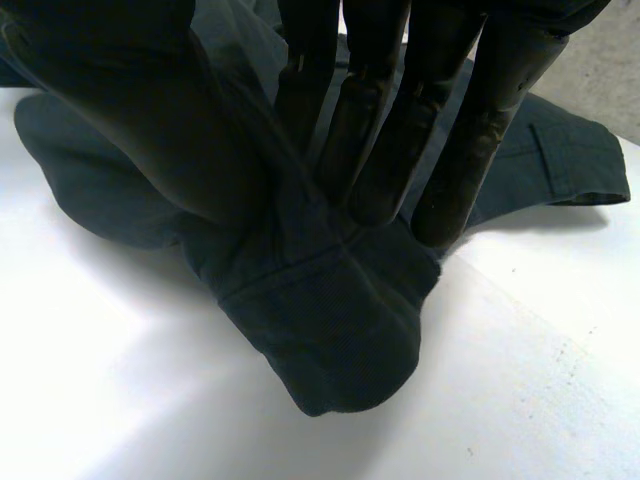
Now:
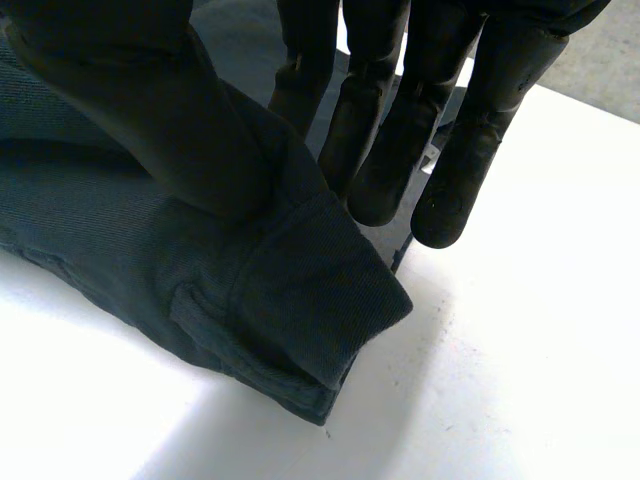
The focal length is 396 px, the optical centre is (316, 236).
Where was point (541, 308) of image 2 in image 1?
out of view
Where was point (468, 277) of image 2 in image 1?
[587, 326]
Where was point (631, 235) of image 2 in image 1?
out of view
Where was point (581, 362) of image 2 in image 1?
out of view
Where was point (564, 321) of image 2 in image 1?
out of view
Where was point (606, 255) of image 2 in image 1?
out of view
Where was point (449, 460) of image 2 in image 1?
out of view
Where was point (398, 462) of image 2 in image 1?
out of view
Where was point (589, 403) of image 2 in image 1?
out of view
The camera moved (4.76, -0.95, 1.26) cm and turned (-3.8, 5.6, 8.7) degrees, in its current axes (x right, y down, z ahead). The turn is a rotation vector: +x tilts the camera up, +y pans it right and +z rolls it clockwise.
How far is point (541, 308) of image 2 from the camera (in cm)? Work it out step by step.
Same point in image 1: out of view, so can't triangulate
Depth ≈ 21.3 cm
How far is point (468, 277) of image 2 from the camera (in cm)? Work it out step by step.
Same point in image 1: (587, 326)
Lens distortion: small
Without the rotation = (587, 326) rotated by (3.8, -5.6, -8.7) degrees = (539, 258)
Disparity in x = 539 - 468 = 71 px
Pixels from centre = 539 - 316 = 223 px
Depth = (focal length · move right - pixels from centre · move ahead) / disparity = (396 · 4.76 - 223 · 1.26) / 71 = (1884.96 - 280.98) / 71 = 1603.98 / 71 = 22.6 cm
